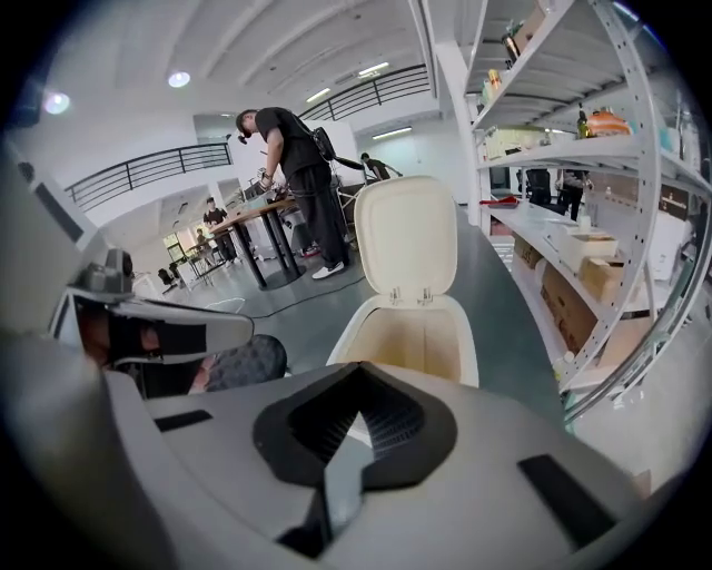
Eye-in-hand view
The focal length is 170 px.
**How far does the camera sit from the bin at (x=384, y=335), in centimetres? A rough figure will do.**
38

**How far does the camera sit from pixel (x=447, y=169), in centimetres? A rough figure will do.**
378

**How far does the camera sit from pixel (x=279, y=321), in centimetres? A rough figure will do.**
106

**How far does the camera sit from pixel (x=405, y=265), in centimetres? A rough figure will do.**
33

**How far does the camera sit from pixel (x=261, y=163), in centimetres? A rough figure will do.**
330

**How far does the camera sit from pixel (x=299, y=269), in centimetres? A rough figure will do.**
185

